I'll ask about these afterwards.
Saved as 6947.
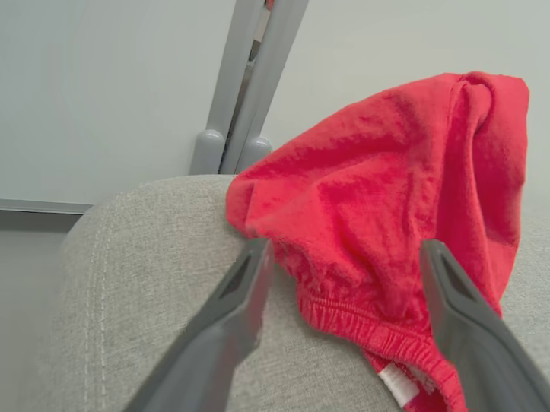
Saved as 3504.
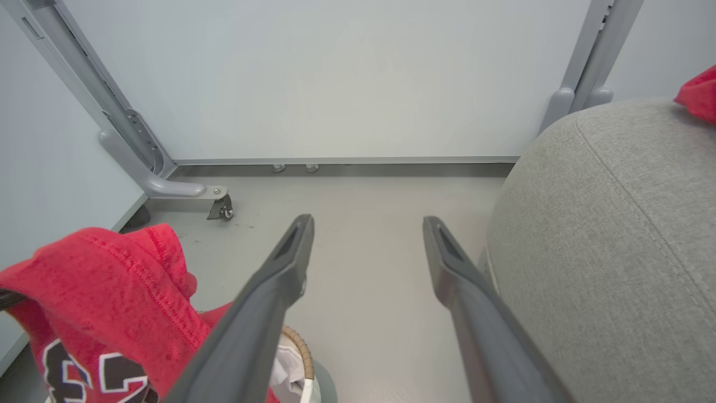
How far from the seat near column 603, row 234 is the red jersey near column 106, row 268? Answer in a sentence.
They're about 34.2 cm apart.
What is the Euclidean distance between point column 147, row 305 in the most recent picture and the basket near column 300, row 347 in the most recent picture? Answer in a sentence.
It's about 19.0 cm.
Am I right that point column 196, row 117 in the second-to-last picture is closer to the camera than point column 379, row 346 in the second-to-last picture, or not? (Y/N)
N
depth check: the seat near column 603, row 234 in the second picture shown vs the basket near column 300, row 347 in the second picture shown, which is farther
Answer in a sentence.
The basket is further away.
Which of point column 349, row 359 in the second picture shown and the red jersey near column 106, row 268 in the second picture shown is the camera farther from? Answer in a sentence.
Point column 349, row 359 in the second picture shown is farther.
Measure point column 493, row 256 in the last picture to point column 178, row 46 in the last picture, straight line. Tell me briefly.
Somewhere around 69.1 cm.
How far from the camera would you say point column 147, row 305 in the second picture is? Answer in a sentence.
I'd say 17.4 cm.
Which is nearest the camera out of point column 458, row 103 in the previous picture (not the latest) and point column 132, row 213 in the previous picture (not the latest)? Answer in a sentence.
Point column 458, row 103 in the previous picture (not the latest) is in front.
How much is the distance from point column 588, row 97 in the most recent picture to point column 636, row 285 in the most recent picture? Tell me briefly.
Best guess: 48.8 cm.
